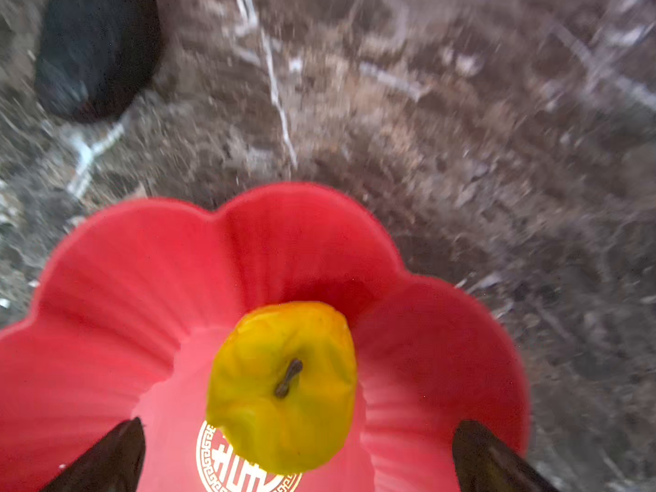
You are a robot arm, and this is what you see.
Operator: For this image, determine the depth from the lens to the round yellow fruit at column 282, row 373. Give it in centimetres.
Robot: The depth is 11.5 cm.
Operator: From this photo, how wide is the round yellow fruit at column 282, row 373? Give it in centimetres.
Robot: Somewhere near 5.5 cm.
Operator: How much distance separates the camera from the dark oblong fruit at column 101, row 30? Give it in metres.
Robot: About 0.163 m from the camera.
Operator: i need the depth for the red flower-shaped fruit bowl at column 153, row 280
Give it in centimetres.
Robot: Roughly 15.6 cm.
